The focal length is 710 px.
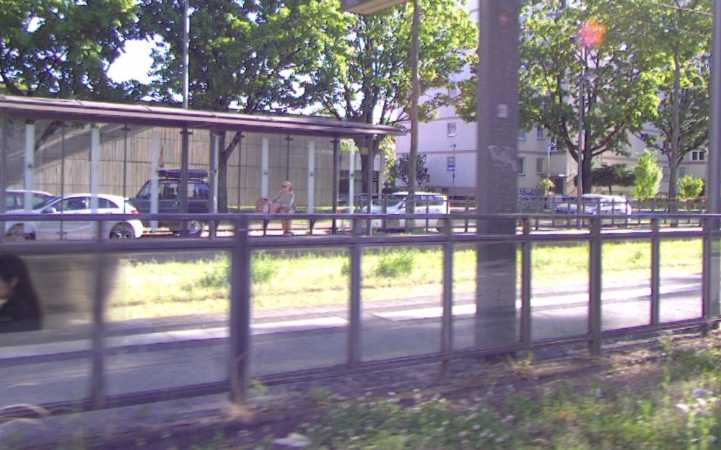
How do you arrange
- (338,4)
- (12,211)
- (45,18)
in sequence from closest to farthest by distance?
(12,211), (338,4), (45,18)

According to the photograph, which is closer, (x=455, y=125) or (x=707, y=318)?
(x=707, y=318)

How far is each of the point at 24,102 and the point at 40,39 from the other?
54.1 ft

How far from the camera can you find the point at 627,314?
6568 millimetres

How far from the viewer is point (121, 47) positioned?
82.0ft

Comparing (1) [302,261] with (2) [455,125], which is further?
(2) [455,125]

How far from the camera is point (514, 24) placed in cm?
495

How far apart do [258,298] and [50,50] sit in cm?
2251

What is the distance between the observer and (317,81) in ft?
98.9

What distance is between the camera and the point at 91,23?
2849 cm

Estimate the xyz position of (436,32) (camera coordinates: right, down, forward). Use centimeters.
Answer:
(366, -910, 3483)

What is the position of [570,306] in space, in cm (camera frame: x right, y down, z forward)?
(188, 70, 674)

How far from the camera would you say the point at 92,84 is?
26.6 m

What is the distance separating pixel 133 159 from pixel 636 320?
35.3 meters

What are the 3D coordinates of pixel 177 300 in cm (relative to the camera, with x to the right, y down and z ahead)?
(-206, 82, 787)

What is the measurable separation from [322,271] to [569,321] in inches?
193

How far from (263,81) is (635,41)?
1417 centimetres

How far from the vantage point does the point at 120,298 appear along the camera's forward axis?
8.03 m

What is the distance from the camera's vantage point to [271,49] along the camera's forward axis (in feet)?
84.9

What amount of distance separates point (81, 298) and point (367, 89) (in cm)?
3408

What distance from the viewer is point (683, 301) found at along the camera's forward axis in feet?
24.5

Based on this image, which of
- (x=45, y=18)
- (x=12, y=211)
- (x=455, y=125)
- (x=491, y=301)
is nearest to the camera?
(x=12, y=211)

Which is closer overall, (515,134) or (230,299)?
(515,134)
